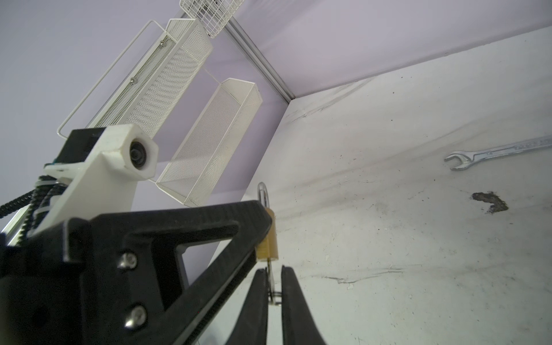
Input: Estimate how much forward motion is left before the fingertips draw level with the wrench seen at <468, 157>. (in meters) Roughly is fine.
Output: 0.18 m
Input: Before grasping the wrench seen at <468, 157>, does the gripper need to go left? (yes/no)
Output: no
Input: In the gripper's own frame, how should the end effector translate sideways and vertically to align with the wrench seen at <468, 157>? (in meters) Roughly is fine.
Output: 0.27 m right and 0.02 m down
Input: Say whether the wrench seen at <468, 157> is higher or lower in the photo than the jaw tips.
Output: higher
